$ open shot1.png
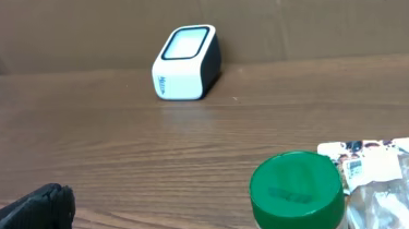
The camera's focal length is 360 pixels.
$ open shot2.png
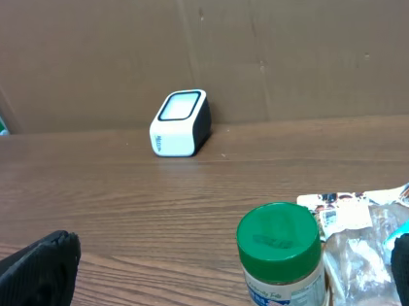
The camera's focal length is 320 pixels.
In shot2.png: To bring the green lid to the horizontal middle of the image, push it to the left.
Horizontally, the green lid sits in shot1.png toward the right.
